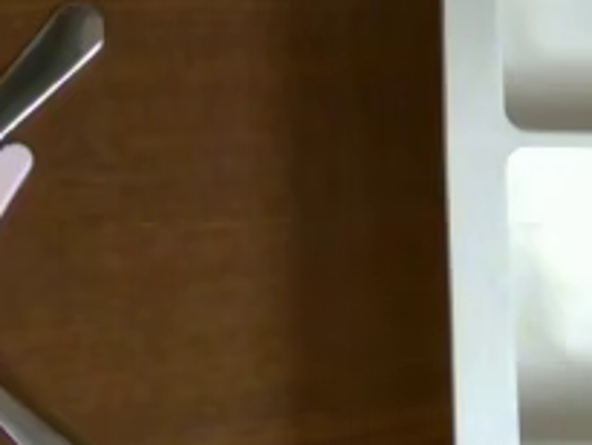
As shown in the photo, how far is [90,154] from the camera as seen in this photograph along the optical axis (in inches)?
12.07

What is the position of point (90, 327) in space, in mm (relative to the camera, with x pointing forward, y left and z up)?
(297, 65, -33)

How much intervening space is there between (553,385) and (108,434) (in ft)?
0.472

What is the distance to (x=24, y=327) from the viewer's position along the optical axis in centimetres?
29.4

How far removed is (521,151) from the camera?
0.890ft

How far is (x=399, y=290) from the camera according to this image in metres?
0.310

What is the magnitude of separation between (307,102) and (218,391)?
0.100 metres

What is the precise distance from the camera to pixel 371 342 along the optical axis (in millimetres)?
306

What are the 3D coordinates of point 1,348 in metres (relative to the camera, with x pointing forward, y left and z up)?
(0.292, 0.091, -0.039)

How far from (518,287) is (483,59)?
0.272 feet

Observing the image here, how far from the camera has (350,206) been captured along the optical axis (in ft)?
1.029

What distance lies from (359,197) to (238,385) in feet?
0.241

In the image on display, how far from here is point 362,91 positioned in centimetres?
32.2

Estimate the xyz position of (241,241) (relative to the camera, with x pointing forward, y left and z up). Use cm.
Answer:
(30.7, 1.8, -0.6)

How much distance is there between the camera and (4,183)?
30.0 centimetres

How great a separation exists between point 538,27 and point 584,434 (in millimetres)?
141

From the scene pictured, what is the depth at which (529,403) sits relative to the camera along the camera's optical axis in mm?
308

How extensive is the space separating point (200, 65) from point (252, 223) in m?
0.057
